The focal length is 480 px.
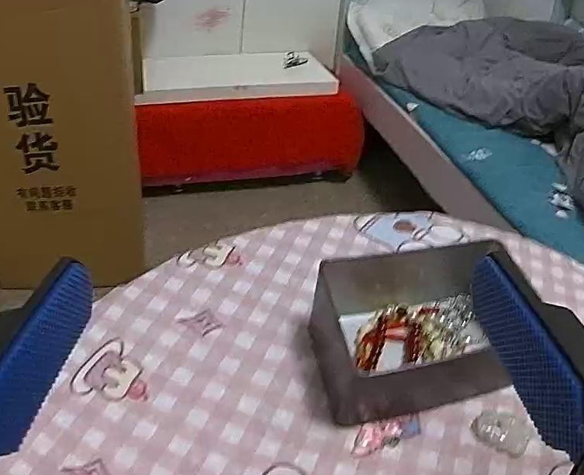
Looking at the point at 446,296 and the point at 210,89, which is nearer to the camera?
the point at 446,296

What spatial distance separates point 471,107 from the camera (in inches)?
49.53

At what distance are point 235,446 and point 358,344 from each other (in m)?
0.11

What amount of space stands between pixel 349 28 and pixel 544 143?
32.54 inches

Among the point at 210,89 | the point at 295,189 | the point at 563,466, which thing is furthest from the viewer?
the point at 295,189

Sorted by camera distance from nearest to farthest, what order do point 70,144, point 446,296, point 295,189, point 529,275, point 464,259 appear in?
1. point 464,259
2. point 446,296
3. point 529,275
4. point 70,144
5. point 295,189

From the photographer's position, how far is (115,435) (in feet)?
0.88

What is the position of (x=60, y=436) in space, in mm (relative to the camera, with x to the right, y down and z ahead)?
(-140, 134, 259)

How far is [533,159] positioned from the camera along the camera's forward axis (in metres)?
1.14

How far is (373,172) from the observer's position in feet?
5.92

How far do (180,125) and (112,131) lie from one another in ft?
1.35

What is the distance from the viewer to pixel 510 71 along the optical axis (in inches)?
50.70

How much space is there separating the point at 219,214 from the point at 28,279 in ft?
2.11

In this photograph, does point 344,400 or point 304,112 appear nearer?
point 344,400

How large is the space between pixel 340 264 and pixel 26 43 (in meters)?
0.83

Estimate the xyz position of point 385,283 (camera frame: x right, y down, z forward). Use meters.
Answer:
(0.067, 0.035, 0.342)

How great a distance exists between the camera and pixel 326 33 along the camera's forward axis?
1.69m

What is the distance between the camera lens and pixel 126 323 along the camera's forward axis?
0.34 m

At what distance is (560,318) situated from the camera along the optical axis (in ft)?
0.27

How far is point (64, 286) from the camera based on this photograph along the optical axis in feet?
0.32

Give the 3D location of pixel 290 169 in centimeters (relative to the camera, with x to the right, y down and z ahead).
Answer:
(-0.5, -23.1, 162.1)

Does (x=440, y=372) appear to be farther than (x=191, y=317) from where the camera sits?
No

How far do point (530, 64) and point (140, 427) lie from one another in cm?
144.6
